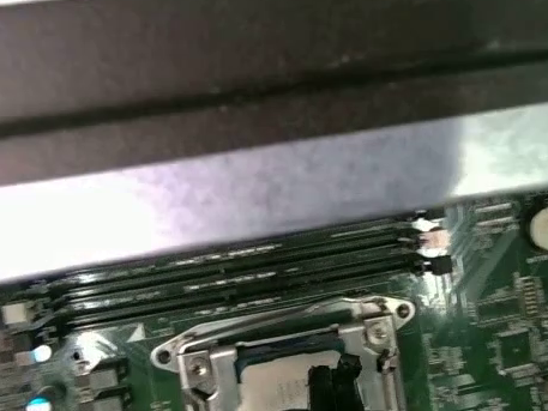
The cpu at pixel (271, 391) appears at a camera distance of 18.0cm.
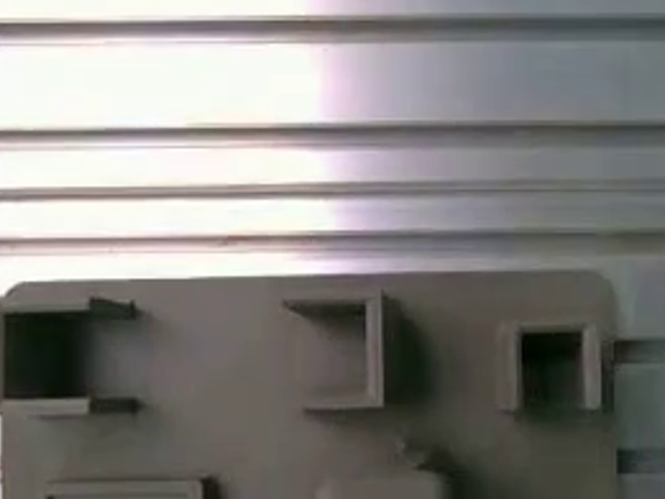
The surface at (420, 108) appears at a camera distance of 37.8cm.
